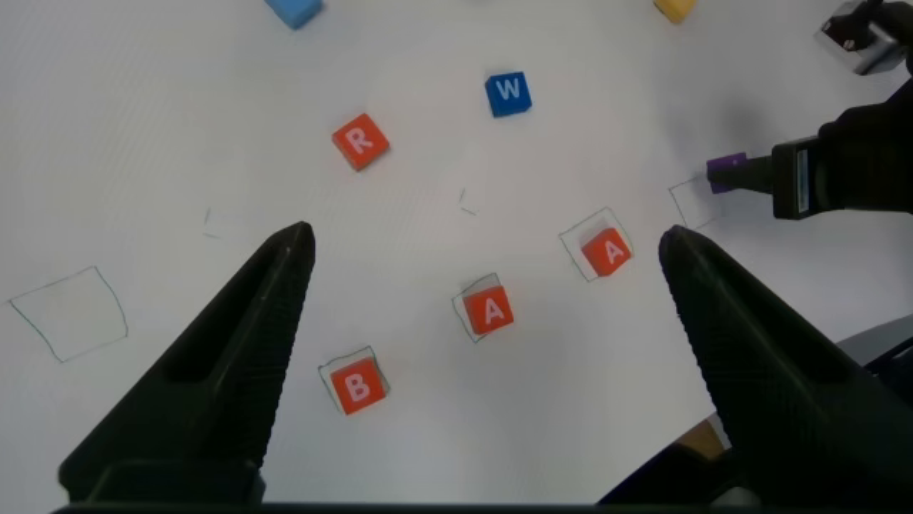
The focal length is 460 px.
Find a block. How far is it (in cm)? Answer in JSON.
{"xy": [505, 86], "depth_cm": 36.7}
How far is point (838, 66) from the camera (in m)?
0.497
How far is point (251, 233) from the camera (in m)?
0.321
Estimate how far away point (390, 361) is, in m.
0.339
